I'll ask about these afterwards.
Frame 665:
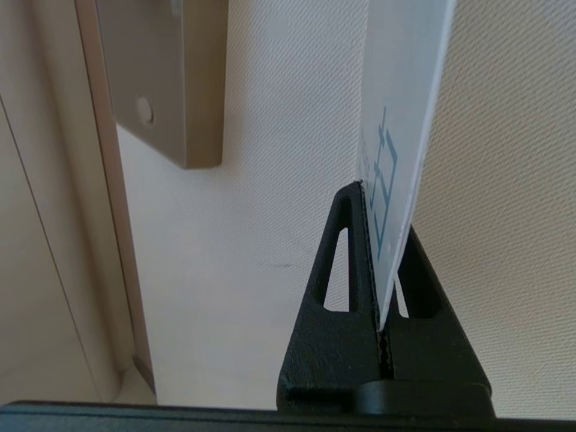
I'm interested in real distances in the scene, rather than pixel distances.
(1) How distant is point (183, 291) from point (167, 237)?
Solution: 4.4 cm
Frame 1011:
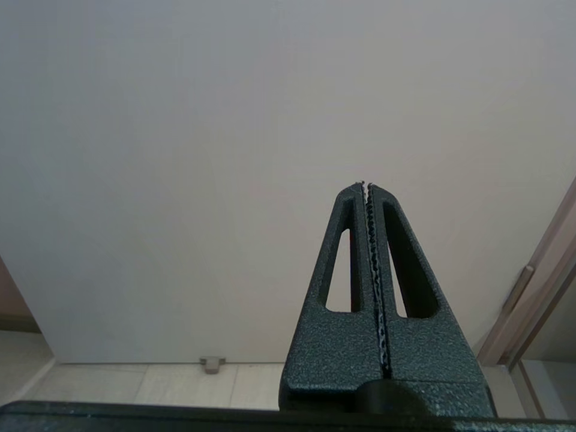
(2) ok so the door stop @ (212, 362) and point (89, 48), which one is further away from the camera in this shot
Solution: The door stop @ (212, 362)
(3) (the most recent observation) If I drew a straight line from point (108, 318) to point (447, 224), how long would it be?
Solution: 65.2 cm
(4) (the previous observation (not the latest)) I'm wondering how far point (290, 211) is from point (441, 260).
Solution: 6.6 cm
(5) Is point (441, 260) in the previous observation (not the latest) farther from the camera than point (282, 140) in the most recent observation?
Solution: No
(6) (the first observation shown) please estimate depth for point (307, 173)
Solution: 14.4 cm
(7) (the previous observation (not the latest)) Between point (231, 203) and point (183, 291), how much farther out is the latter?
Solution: 9.1 cm
